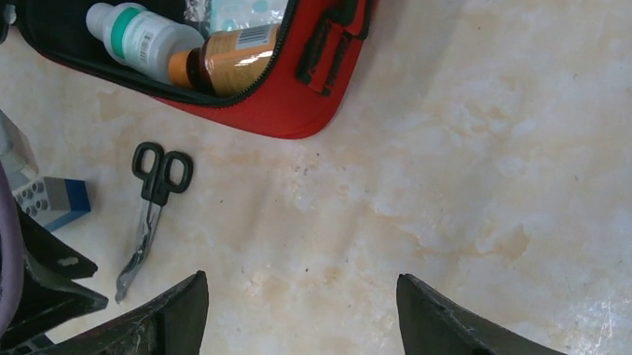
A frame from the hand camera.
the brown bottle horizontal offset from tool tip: 5.4 cm to the left
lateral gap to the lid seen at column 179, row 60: 8.5 cm to the left
